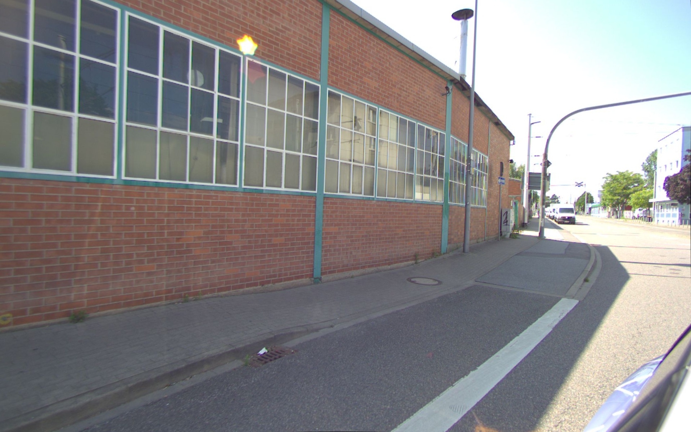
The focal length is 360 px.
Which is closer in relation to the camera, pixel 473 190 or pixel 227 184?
pixel 227 184

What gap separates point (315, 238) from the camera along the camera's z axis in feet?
22.1

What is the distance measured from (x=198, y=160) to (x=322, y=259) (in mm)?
2835

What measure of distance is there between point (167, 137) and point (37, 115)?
142 centimetres

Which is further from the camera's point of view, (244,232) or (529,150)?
(529,150)

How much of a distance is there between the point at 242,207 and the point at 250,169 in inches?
27.8

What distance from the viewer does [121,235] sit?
172 inches

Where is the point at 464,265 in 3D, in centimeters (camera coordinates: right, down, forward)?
(317, 133, 916)

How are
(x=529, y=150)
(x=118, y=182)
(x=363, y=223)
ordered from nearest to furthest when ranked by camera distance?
(x=118, y=182), (x=363, y=223), (x=529, y=150)

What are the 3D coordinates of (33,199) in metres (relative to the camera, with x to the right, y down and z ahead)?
(-3.23, -0.13, 3.75)

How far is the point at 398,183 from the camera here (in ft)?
30.2

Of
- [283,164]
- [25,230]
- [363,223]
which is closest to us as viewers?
[25,230]

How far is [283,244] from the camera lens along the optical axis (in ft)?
20.3

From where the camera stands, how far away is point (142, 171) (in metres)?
4.92

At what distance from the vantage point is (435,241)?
10125 mm

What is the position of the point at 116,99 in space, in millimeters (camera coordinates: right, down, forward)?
(-2689, -1290, 4282)

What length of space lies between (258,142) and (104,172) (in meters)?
2.34

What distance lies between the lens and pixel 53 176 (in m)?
3.84

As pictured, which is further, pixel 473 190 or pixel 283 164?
pixel 473 190

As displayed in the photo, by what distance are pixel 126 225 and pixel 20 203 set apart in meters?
1.00

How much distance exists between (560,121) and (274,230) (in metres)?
17.7

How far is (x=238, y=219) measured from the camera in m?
5.52

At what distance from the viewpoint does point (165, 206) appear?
4718mm
